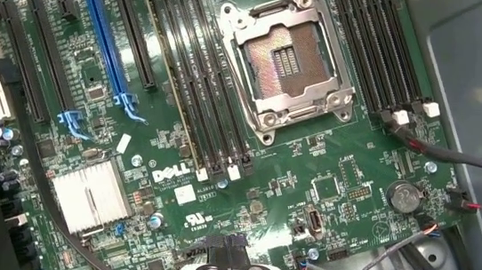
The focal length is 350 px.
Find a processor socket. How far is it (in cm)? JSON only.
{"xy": [285, 59], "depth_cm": 24.4}
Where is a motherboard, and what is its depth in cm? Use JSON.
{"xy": [211, 68], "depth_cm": 24.7}
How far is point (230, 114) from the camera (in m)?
0.243
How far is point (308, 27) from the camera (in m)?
0.241
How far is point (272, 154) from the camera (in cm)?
24.7
